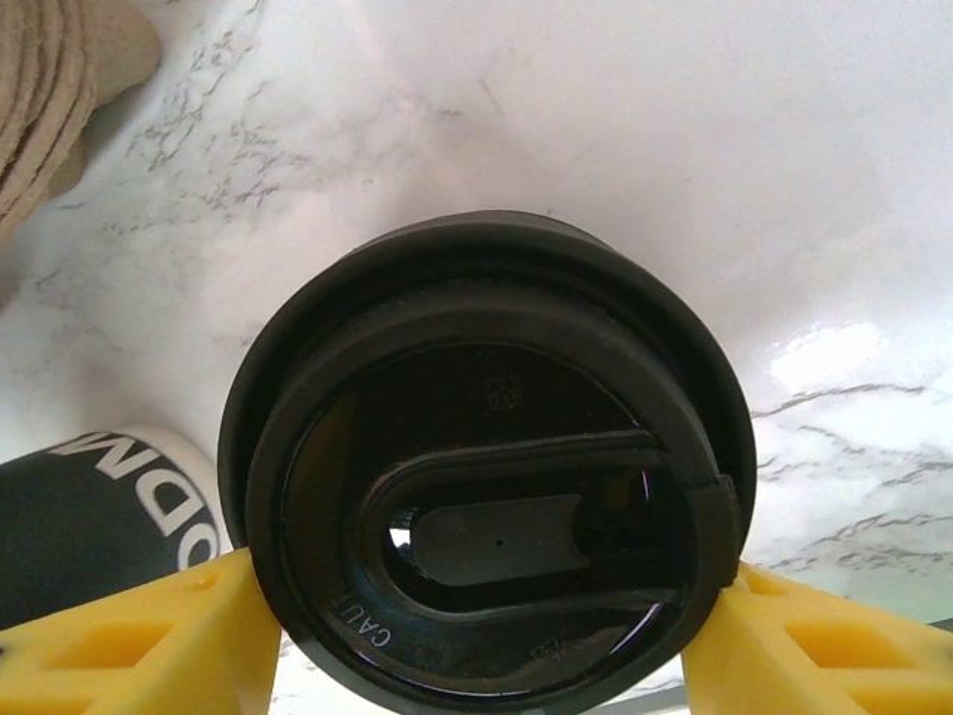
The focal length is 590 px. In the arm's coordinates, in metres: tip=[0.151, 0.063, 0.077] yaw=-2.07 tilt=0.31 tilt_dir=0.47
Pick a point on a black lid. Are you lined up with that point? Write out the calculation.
Black lid: at (492, 507)
Going straight down, the gripper lands at: (479, 585)
Error right in the picture ≈ 0.004 m
Error up in the picture ≈ 0.017 m
Picture right, in the arm's axes = (cos(yaw), sin(yaw)) = (cos(-2.07), sin(-2.07)) = (-0.479, -0.878)
Picture up, in the arm's axes = (-sin(yaw), cos(yaw)) = (0.878, -0.479)
Move = error right × picture right + error up × picture up = 0.004 × (-0.479, -0.878) + 0.017 × (0.878, -0.479) = (0.013, -0.012) m
New position = tip + move = (0.151, 0.063) + (0.013, -0.012) = (0.164, 0.051) m
Distance to move = √(0.013² + (-0.012)²) = 0.018 m
Lined up (within 0.02 m)? 0.018 < 0.02, so yes
